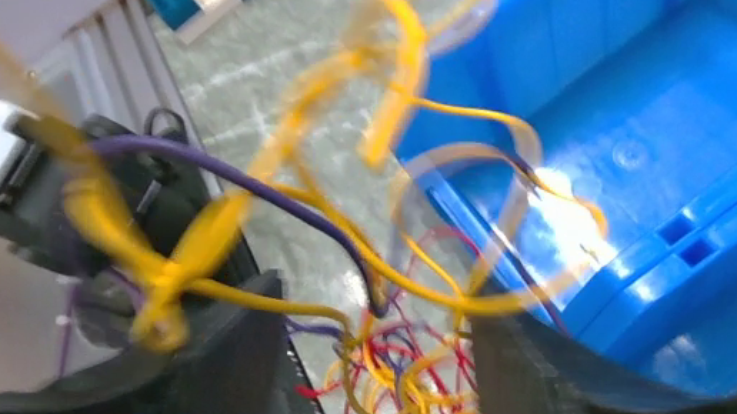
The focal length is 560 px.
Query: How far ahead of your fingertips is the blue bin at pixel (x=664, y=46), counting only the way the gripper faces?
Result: 23.0 centimeters
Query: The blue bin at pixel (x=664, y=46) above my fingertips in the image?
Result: yes
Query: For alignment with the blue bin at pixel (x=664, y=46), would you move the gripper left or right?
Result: right
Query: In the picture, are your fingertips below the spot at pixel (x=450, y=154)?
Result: yes
